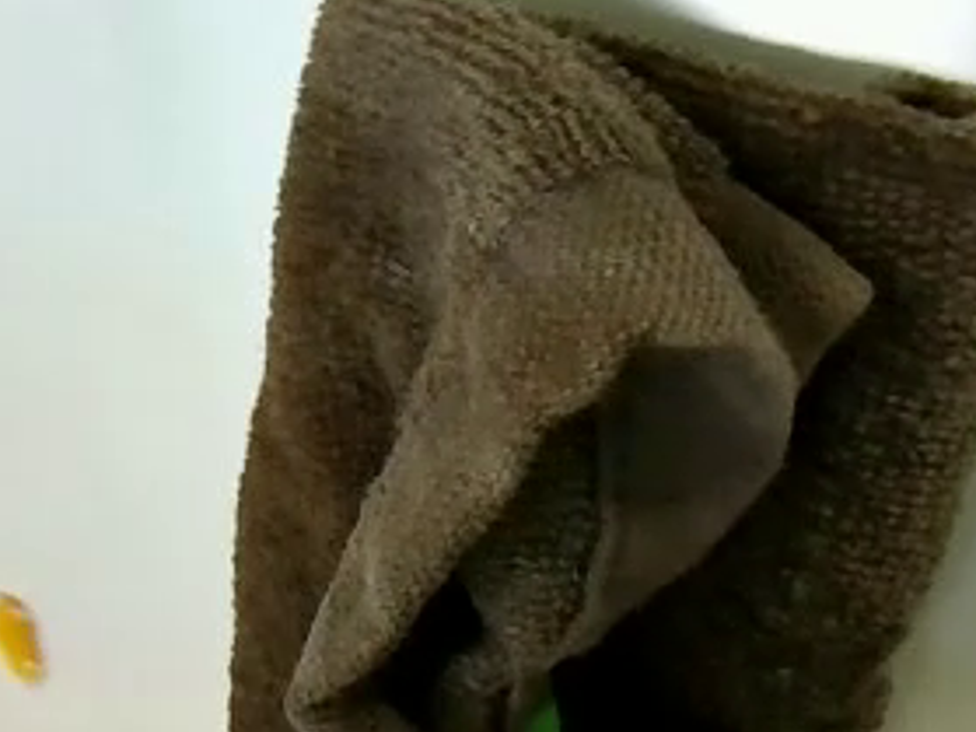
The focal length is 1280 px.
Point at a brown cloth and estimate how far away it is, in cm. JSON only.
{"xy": [641, 323], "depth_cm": 10.1}
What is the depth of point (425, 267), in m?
0.12
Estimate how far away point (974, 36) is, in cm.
11.9
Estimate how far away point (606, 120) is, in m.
0.11
